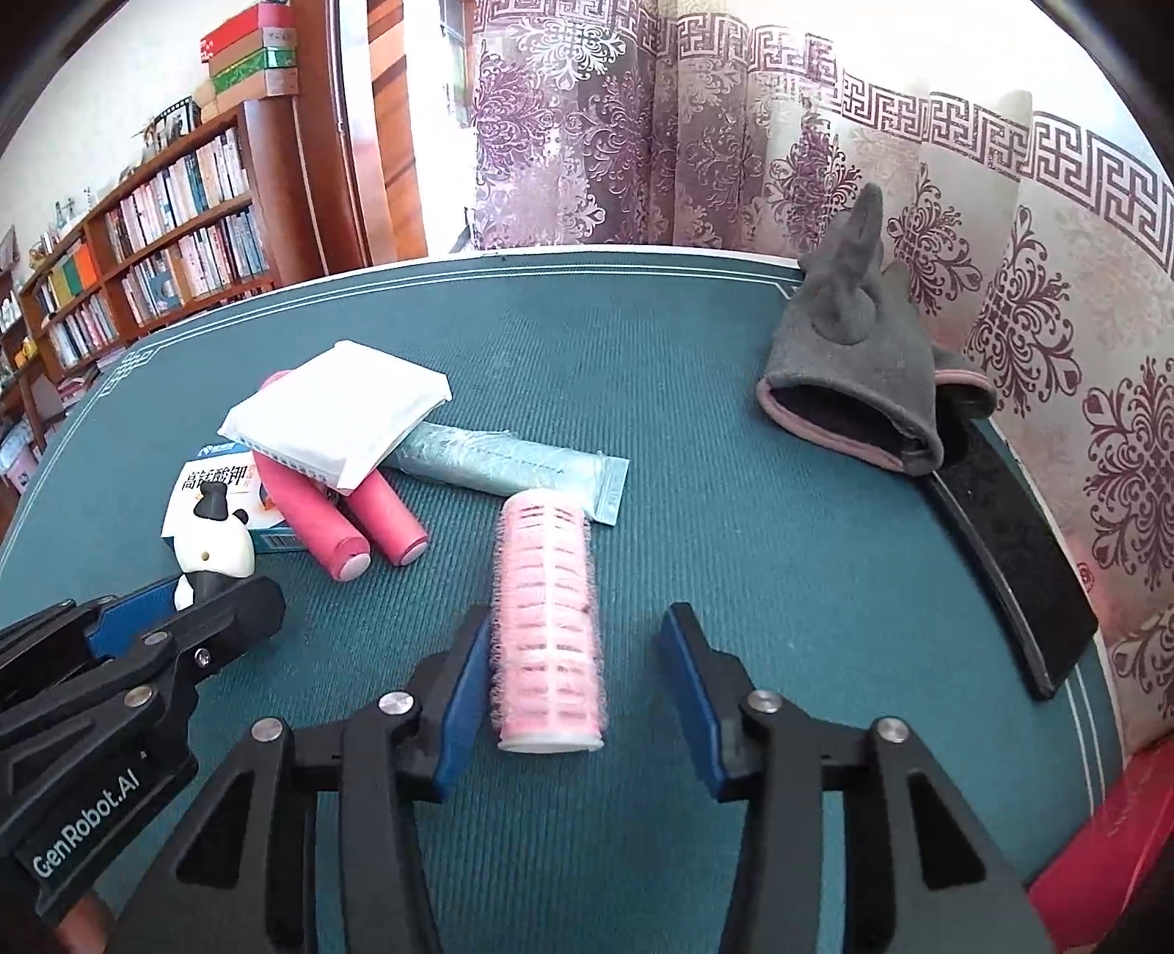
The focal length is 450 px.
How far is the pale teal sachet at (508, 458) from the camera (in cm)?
16.4
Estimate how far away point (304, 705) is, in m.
0.110
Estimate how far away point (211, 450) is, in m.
0.154
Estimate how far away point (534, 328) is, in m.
0.232
